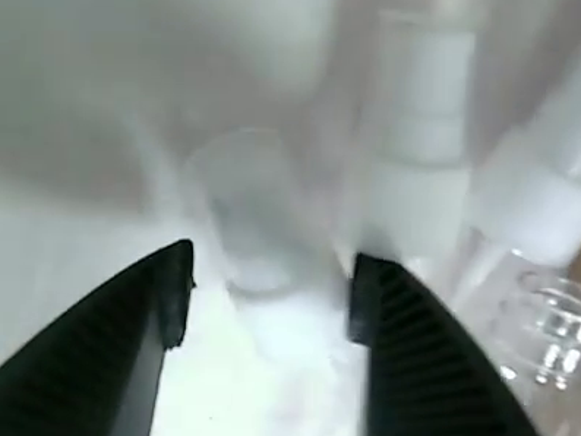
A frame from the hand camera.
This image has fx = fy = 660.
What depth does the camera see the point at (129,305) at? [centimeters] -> Approximately 11.6 cm.
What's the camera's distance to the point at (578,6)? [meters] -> Roughly 0.135 m.
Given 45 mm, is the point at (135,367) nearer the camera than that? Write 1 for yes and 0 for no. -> 0
